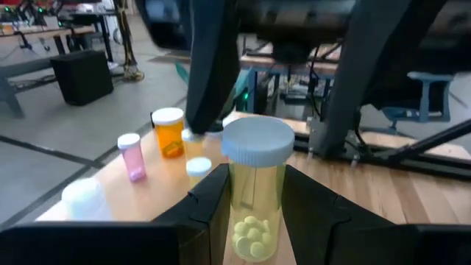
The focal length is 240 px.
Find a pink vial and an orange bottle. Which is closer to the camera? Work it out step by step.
Pink vial: pixel (132, 156), depth ≈ 30.3 cm
Orange bottle: pixel (168, 132), depth ≈ 35.4 cm
Compare the depths: 30.3 < 35.4
Closer to the camera: pink vial
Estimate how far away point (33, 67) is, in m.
2.717
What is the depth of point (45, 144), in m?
2.210
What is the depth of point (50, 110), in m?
2.854
